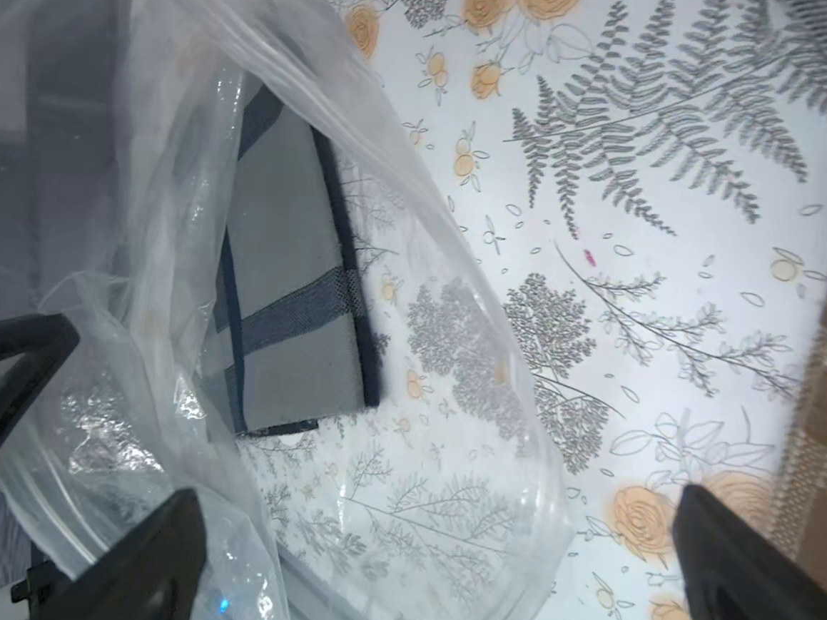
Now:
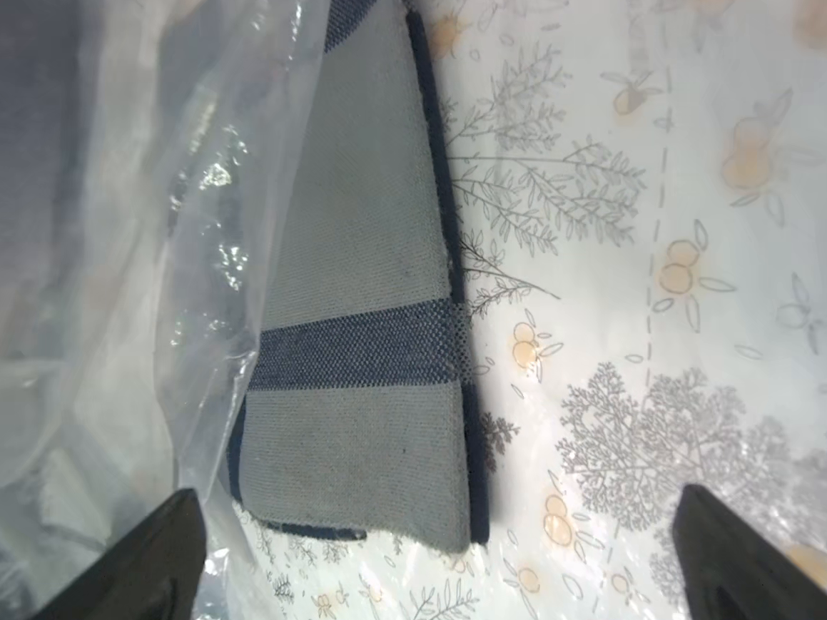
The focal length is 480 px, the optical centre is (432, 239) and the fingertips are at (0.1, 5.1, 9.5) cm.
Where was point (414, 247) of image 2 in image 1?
[321, 240]
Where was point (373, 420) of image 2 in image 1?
[312, 351]
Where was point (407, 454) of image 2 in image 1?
[331, 365]
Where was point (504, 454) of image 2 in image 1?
[385, 354]
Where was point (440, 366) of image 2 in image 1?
[339, 306]
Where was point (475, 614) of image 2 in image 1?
[383, 458]
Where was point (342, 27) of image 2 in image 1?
[267, 121]
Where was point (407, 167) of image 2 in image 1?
[313, 193]
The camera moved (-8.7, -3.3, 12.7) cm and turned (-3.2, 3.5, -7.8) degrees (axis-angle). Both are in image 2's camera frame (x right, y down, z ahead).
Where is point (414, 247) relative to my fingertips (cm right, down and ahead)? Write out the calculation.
Match in image 1: (321, 240)
Lens distortion: small
Corrected for the turn = (321, 240) rotated by (3.2, -3.5, 7.8) degrees = (292, 196)
Parallax in x = 292 - 414 = -122 px
Pixels from centre = 292 - 432 = -140 px
Depth = (focal length × move right - pixels from centre × move ahead) / parallax = (480 × (-8.7) - (-140) × 12.7) / (-122) = (-4176 - (-1778)) / (-122) = -2398 / (-122) = 19.7 cm
Right of the camera = (x - centre x) × depth / focal length = (414 - 432) × 19.7 / 480 = -0.7 cm
Down from the camera = (y - centre y) × depth / focal length = (247 - 239) × 19.7 / 480 = 0.3 cm
Offset = (right, down, depth) - fingertips = (-0.7, 0.3, 19.7) - (0.1, 5.1, 9.5) = (-0.8, -4.8, 10.2) cm
Between the fingers? no
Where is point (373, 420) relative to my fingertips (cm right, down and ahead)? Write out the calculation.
Match in image 1: (312, 351)
Lens distortion: small
Corrected for the turn = (312, 351) rotated by (3.2, -3.5, 7.8) degrees = (269, 306)
Parallax in y = 306 - 420 = -114 px
Pixels from centre = 306 - 239 = 67 px
Depth = (focal length × move down - pixels from centre × move ahead) / parallax = (480 × (-3.3) - 67 × 12.7) / (-114) = (-1584 - 850.9) / (-114) = -2434.9 / (-114) = 21.4 cm
Right of the camera ≈ -2.6 cm
Down from the camera ≈ 7.5 cm
Offset = (right, down, depth) - fingertips = (-2.6, 7.5, 21.4) - (0.1, 5.1, 9.5) = (-2.7, 2.4, 11.9) cm
Between the fingers? no
